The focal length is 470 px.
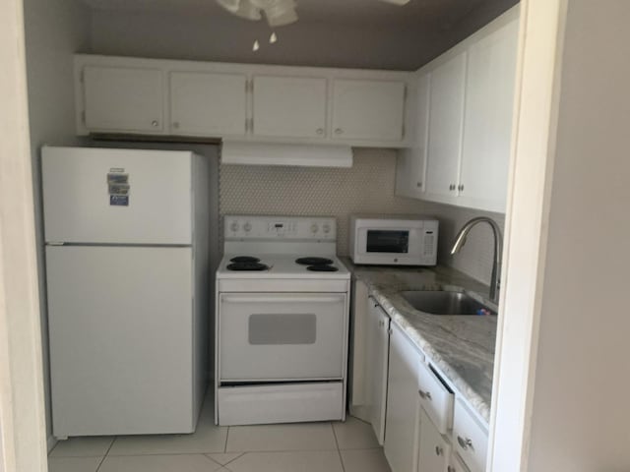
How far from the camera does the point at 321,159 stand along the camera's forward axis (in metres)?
2.89

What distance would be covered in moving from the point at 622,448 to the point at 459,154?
59.6 inches

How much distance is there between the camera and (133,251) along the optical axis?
8.14 feet

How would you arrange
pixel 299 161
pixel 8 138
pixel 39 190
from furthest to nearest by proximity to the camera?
1. pixel 299 161
2. pixel 39 190
3. pixel 8 138

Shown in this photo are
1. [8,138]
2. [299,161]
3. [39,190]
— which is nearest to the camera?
[8,138]

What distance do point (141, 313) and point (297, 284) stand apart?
0.88 meters

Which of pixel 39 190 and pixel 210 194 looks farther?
pixel 210 194

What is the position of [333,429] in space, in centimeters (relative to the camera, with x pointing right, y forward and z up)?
(11, 284, -117)

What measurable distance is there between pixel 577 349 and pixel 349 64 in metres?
2.77

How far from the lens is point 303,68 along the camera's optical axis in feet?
9.43

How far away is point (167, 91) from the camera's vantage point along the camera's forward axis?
281 centimetres

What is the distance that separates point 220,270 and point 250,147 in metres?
0.79

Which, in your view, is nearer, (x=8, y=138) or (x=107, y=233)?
(x=8, y=138)

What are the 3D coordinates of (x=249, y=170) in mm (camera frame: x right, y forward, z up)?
(-455, 3254, 455)

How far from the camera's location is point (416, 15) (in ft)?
9.91

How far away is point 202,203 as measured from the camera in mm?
2861

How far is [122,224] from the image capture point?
96.7 inches

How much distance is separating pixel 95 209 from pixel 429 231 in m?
1.98

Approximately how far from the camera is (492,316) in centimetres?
212

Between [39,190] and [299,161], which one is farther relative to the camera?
[299,161]

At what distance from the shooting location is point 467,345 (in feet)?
5.48

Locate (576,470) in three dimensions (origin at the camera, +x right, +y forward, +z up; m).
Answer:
(0.50, 0.90, -0.45)

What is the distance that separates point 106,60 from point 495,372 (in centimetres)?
274
